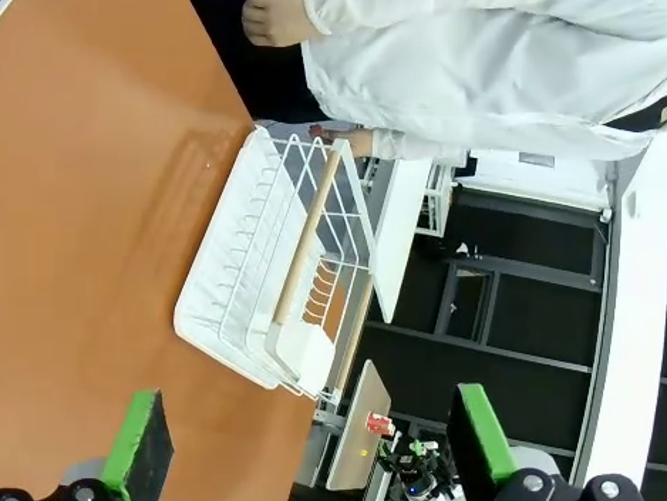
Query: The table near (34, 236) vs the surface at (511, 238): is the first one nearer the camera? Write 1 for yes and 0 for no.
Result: 1
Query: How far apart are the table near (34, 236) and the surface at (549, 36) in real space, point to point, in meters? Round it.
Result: 0.7 metres
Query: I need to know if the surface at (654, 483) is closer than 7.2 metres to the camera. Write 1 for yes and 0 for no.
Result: 1
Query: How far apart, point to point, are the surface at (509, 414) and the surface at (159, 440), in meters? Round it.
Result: 5.3 metres
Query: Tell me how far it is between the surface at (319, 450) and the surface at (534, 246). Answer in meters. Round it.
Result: 3.8 metres
